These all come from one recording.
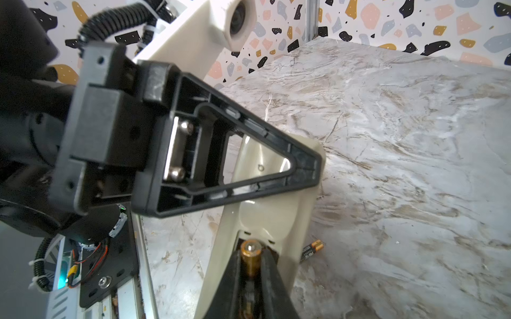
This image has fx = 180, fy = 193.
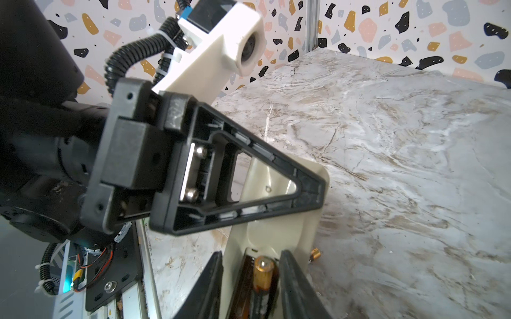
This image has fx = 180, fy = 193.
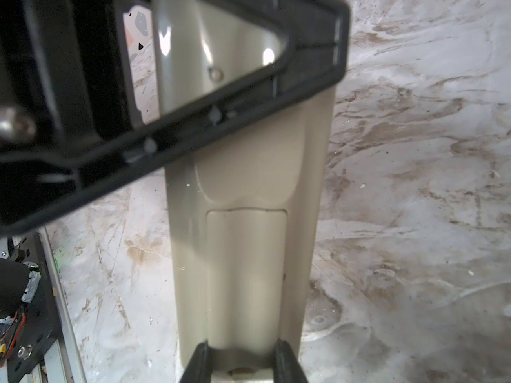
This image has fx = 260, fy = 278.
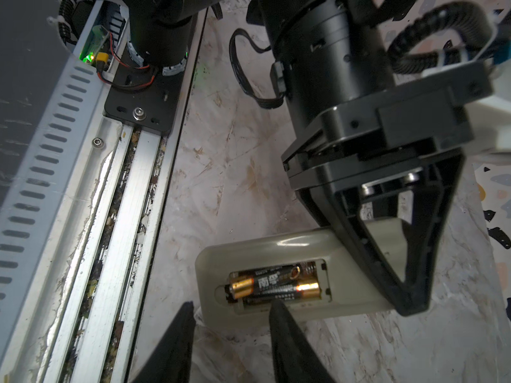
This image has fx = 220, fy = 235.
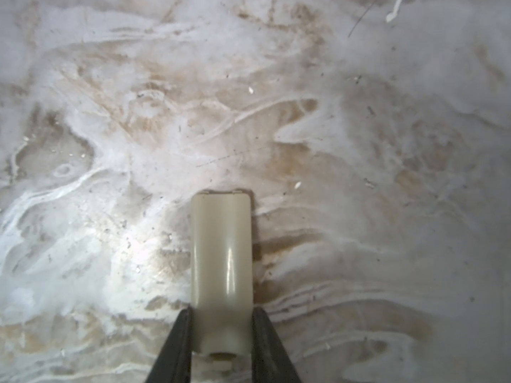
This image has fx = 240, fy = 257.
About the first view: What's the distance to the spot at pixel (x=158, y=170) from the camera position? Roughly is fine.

Approximately 8 centimetres.

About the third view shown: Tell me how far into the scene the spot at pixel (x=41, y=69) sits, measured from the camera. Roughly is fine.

I'd say 5 centimetres.

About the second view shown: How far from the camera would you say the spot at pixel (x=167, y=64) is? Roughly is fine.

Close to 13 centimetres.

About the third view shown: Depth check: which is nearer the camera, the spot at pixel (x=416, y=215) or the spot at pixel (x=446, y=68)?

The closer one is the spot at pixel (x=416, y=215).

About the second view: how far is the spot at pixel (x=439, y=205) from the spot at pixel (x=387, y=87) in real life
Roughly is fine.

~30 centimetres

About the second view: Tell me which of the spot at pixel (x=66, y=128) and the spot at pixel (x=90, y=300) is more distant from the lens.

That would be the spot at pixel (x=90, y=300).

